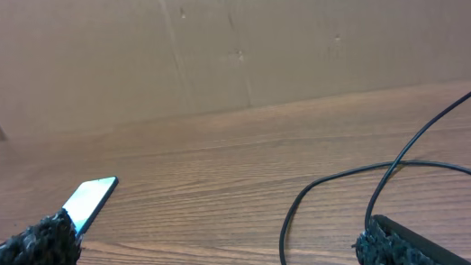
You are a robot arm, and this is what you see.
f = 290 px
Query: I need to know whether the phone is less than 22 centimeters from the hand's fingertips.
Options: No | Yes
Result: No
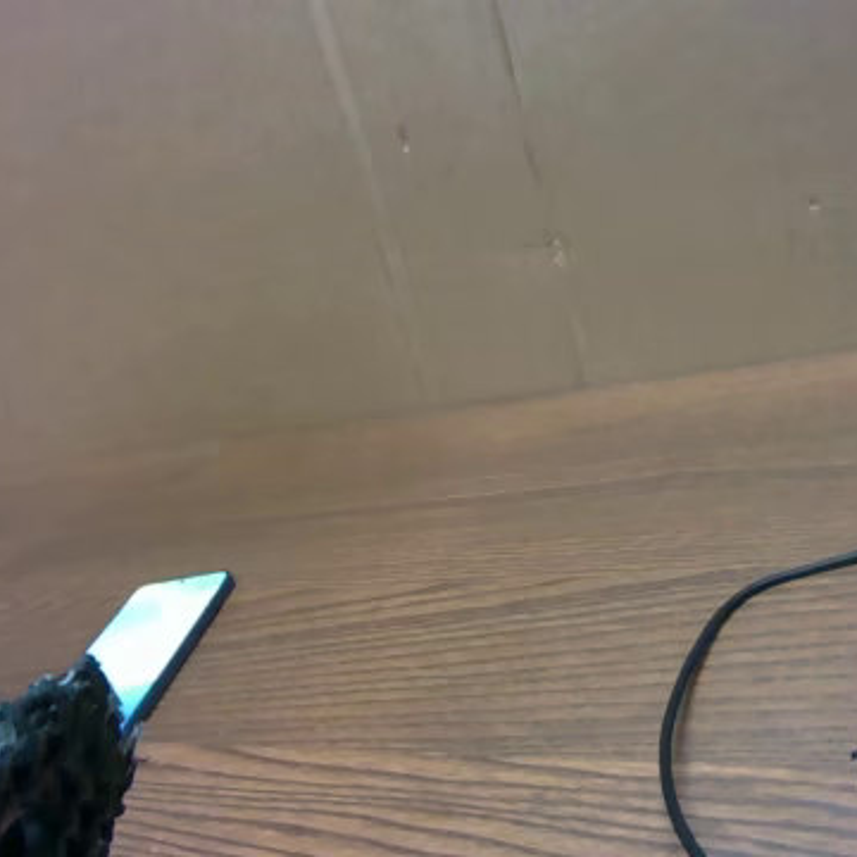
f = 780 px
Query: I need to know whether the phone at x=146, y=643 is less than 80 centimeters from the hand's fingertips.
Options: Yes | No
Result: Yes
